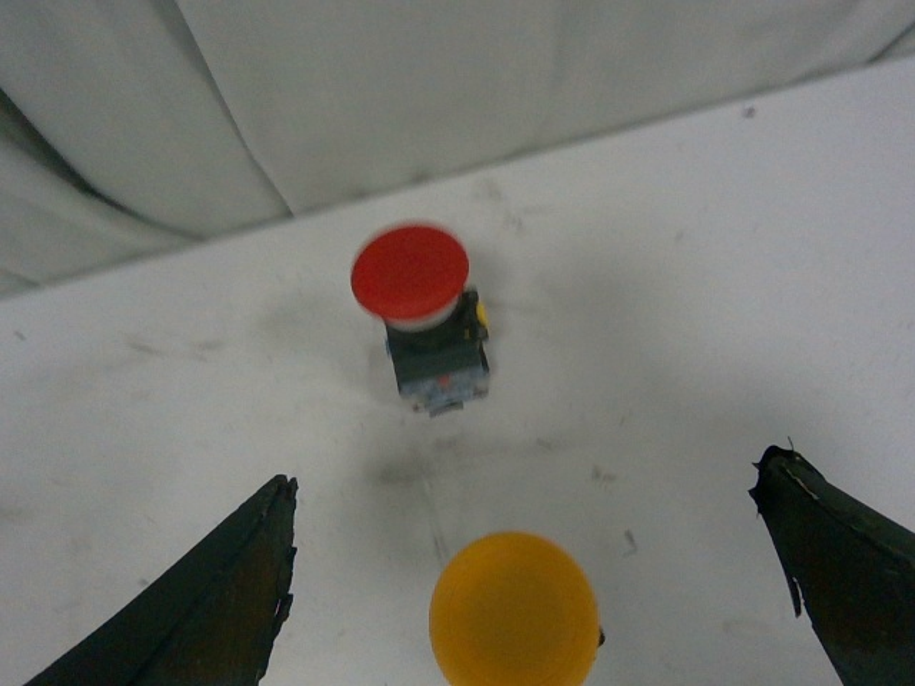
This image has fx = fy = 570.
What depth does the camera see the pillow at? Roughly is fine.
I can't answer that: there isn't a pillow in the photo.
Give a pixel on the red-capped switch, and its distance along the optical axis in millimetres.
416,286, 176 millimeters
